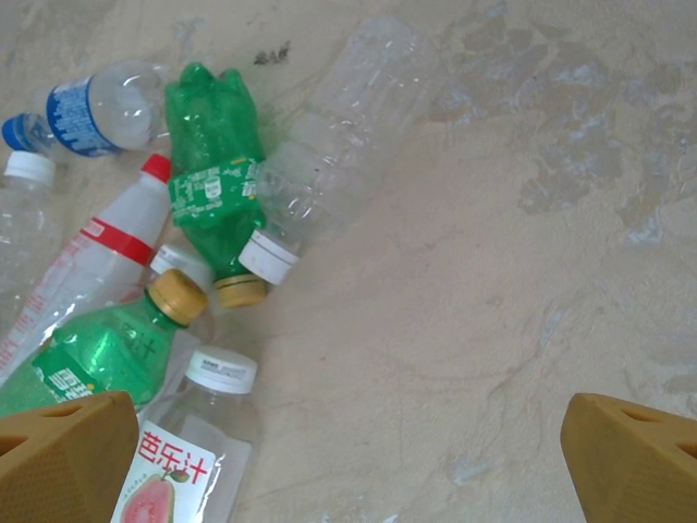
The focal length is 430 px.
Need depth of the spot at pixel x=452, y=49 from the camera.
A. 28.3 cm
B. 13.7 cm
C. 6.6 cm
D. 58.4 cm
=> A
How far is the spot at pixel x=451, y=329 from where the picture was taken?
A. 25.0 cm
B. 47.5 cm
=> A
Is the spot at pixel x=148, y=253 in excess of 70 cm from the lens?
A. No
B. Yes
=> A
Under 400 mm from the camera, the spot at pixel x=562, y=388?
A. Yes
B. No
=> A
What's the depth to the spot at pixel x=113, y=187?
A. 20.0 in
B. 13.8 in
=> B
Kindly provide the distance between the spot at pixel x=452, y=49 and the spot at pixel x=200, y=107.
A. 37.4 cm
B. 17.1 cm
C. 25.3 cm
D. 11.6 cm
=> B
